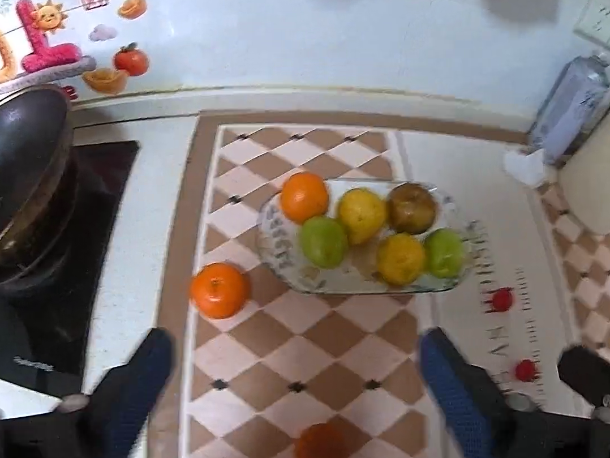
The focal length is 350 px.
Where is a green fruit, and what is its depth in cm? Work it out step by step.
Pixel: (321, 236)
Endpoints: (323, 216), (323, 268)
Size in the image = 268 - 216 = 52 px
Actual size: about 5.8 cm
Depth = focal length * actual size / size in the image = 350 * 5.8 / 52 = 39.0 cm
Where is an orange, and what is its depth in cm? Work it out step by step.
Pixel: (303, 198)
Endpoints: (280, 206), (326, 187)
Size in the image = sqrt((326 - 280)^2 + (206 - 187)^2) = 50 px
Actual size: about 5.8 cm
Depth = focal length * actual size / size in the image = 350 * 5.8 / 50 = 40.6 cm
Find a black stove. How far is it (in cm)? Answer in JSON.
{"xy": [23, 336], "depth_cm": 34.7}
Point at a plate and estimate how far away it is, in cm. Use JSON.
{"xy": [278, 234], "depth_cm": 42.4}
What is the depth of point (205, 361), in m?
0.359
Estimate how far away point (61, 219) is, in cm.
37.3
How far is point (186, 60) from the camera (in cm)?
46.9
